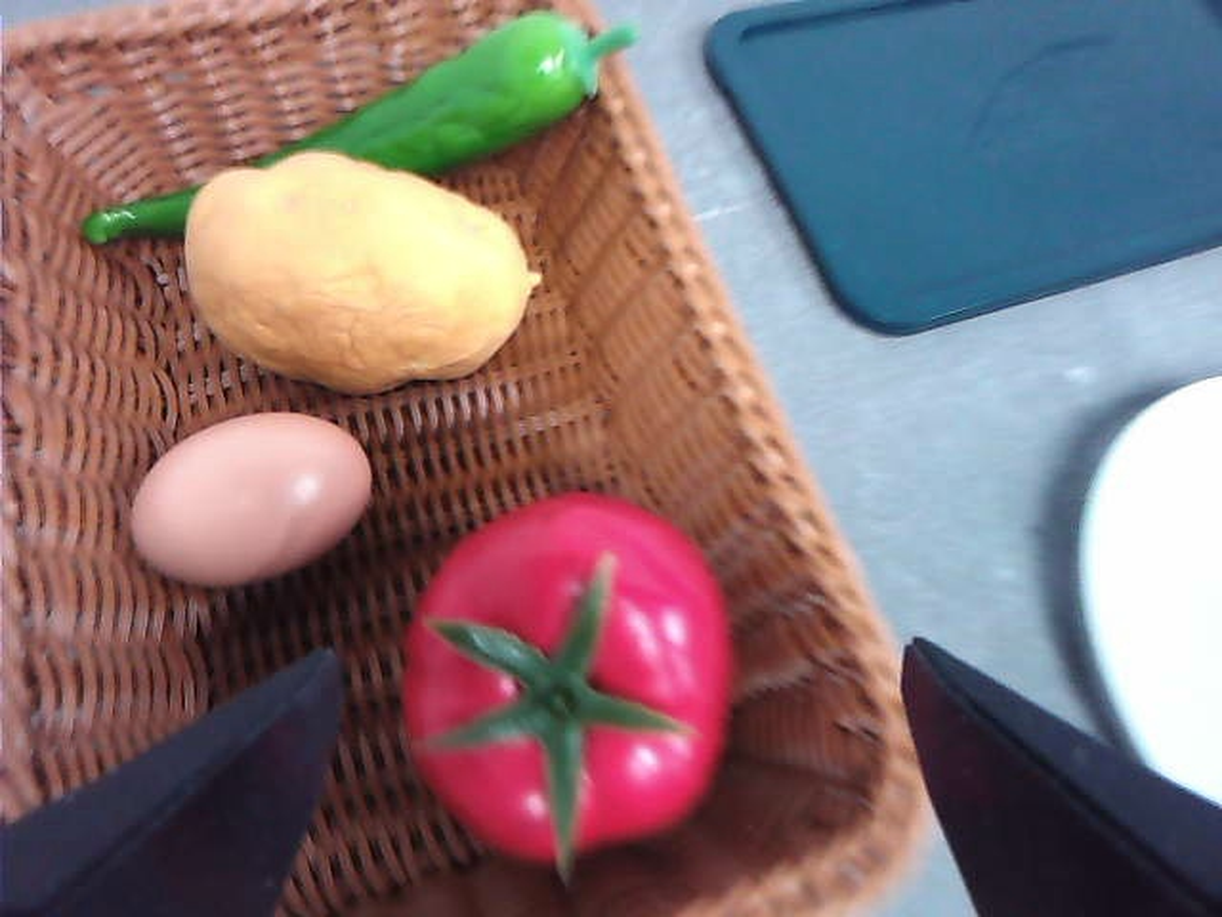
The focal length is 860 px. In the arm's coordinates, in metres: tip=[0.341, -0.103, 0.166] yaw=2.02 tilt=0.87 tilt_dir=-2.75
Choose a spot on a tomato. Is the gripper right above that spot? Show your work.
Tomato: at (568, 675)
Going straight down, the gripper lands at: (611, 755)
Gap right in the picture ≈ -0.010 m
Gap up in the picture ≈ 0.015 m
Picture right, in the arm's axes = (cos(yaw), sin(yaw)) = (cos(2.02), sin(2.02)) = (-0.434, 0.901)
Picture up, in the arm's axes = (-sin(yaw), cos(yaw)) = (-0.901, -0.434)
Move = gap right × picture right + gap up × picture up = -0.010 × (-0.434, 0.901) + 0.015 × (-0.901, -0.434) = (-0.009, -0.016) m
New position = tip + move = (0.341, -0.103) + (-0.009, -0.016) = (0.332, -0.119) m
Distance to move = √((-0.009)² + (-0.016)²) = 0.018 m
Lined up (within 0.02 m)? 0.018 < 0.02, so yes
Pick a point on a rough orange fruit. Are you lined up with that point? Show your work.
Rough orange fruit: at (358, 272)
Going straight down, the gripper lands at: (611, 755)
Gap right in the picture ≈ -0.068 m
Gap up in the picture ≈ 0.122 m
Picture right, in the arm's axes = (cos(yaw), sin(yaw)) = (cos(2.02), sin(2.02)) = (-0.434, 0.901)
Picture up, in the arm's axes = (-sin(yaw), cos(yaw)) = (-0.901, -0.434)
Move = gap right × picture right + gap up × picture up = -0.068 × (-0.434, 0.901) + 0.122 × (-0.901, -0.434) = (-0.080, -0.114) m
New position = tip + move = (0.341, -0.103) + (-0.080, -0.114) = (0.261, -0.217) m
Distance to move = √((-0.080)² + (-0.114)²) = 0.139 m
Lined up (within 0.02 m)? 0.139 ≥ 0.02, so no
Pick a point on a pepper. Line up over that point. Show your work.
Pepper: at (421, 117)
Going straight down, the gripper lands at: (611, 755)
Gap right in the picture ≈ -0.060 m
Gap up in the picture ≈ 0.194 m
Picture right, in the arm's axes = (cos(yaw), sin(yaw)) = (cos(2.02), sin(2.02)) = (-0.434, 0.901)
Picture up, in the arm's axes = (-sin(yaw), cos(yaw)) = (-0.901, -0.434)
Move = gap right × picture right + gap up × picture up = -0.060 × (-0.434, 0.901) + 0.194 × (-0.901, -0.434) = (-0.149, -0.138) m
New position = tip + move = (0.341, -0.103) + (-0.149, -0.138) = (0.192, -0.241) m
Distance to move = √((-0.149)² + (-0.138)²) = 0.203 m
Lined up already (within 0.02 m)? 0.203 ≥ 0.02, so no
